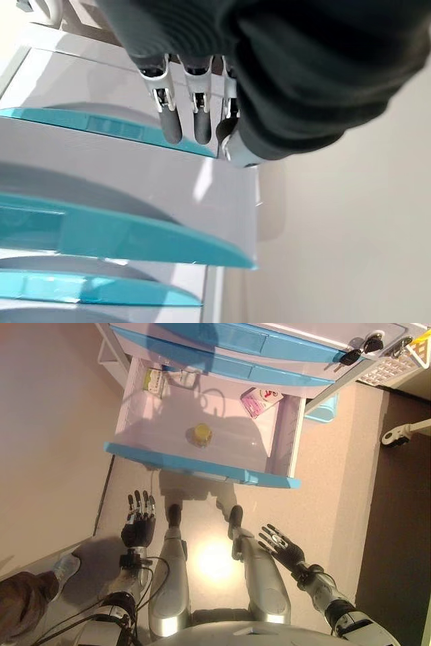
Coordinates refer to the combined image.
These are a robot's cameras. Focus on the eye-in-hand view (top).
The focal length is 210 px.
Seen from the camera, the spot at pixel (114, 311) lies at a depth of 30.7 cm.
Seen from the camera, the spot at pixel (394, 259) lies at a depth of 32.4 cm.
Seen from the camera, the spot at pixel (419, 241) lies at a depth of 29.6 cm.
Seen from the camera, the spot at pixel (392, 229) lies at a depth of 33.5 cm.
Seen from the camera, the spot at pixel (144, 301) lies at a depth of 32.0 cm.
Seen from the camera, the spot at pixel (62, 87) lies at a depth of 46.7 cm.
